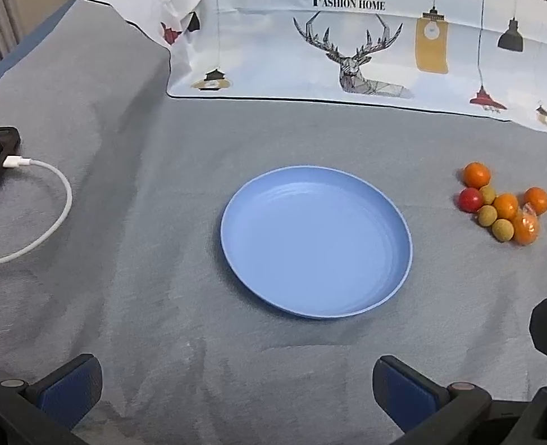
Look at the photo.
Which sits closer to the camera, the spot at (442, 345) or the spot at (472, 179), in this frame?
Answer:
spot at (442, 345)
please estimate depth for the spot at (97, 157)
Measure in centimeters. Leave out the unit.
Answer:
37.8
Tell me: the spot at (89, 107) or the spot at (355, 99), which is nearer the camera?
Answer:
spot at (89, 107)
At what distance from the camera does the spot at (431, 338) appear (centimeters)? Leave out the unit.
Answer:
37.5
